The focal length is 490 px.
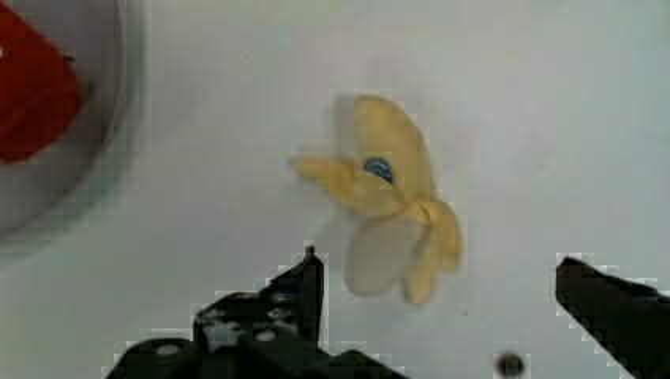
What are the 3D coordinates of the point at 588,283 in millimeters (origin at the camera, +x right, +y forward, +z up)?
(75, 149, -30)

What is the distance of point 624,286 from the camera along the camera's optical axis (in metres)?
0.14

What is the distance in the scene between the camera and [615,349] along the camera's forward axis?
13.5cm

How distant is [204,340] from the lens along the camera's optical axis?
10.3 centimetres

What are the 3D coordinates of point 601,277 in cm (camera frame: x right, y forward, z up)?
(7.7, 14.5, -2.8)

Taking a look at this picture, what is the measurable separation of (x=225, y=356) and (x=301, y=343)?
0.66 inches

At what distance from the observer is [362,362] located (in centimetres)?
8.6

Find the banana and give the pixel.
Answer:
[391, 196]

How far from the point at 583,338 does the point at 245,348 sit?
0.24 meters

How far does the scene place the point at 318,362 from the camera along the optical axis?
90mm

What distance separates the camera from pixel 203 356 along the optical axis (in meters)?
0.10

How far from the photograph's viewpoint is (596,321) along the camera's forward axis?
0.14 meters

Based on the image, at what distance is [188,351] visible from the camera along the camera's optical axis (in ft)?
0.31
